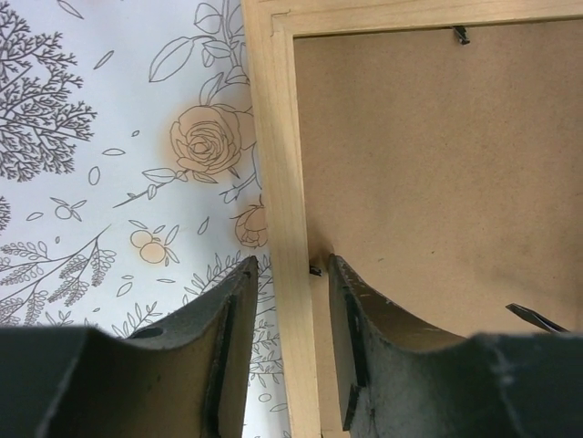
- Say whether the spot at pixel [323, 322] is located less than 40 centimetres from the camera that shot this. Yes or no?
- Yes.
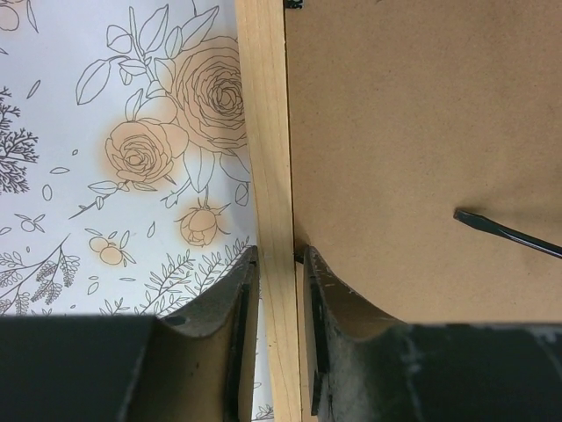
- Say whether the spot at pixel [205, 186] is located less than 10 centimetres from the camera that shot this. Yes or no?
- No.
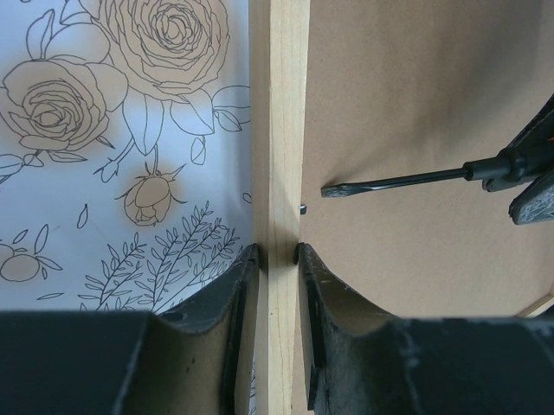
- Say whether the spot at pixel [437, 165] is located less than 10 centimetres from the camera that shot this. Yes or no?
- No.
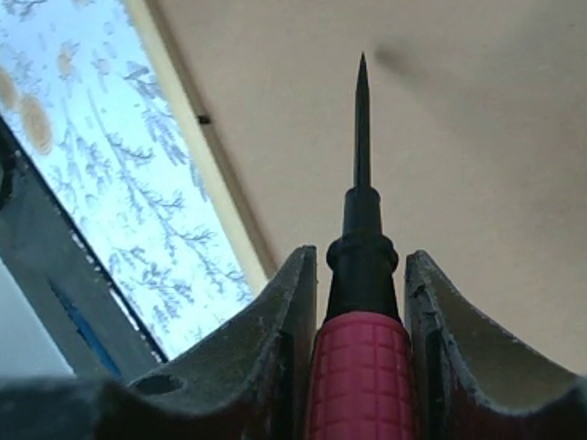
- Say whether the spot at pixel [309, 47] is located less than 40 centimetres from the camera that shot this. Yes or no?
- Yes.
